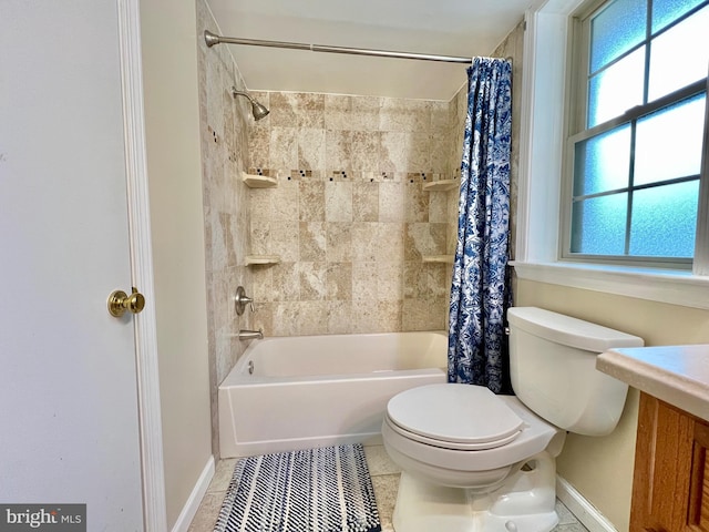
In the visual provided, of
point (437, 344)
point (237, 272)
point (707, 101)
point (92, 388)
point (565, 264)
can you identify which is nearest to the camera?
point (92, 388)

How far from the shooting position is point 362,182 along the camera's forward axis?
228 cm

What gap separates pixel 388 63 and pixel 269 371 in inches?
81.2

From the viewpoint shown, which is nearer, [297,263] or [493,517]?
[493,517]

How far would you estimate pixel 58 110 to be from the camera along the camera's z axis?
587 millimetres

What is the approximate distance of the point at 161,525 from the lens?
37.5 inches

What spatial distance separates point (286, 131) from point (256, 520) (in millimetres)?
2152

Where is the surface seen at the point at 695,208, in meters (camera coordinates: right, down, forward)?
(1.05, -0.18, 0.96)

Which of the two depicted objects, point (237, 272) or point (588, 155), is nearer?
point (588, 155)

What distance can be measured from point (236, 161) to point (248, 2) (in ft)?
2.48

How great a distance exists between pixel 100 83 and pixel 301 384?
135 centimetres

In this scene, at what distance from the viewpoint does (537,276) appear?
54.3 inches

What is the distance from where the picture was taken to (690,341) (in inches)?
32.8

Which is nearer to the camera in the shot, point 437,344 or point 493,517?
point 493,517

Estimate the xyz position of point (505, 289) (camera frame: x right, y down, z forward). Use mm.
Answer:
(756, 119, 1559)

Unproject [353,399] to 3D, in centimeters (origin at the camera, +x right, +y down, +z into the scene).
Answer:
(0, 69, 160)

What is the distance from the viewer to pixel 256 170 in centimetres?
218

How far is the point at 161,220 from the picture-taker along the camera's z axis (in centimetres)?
100

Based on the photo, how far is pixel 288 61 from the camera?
177 centimetres

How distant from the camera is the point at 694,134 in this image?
95 cm

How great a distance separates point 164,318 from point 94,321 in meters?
0.33

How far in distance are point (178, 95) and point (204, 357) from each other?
40.7 inches

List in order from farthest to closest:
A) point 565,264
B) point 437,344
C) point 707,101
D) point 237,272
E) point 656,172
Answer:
point 437,344 > point 237,272 > point 565,264 > point 656,172 > point 707,101
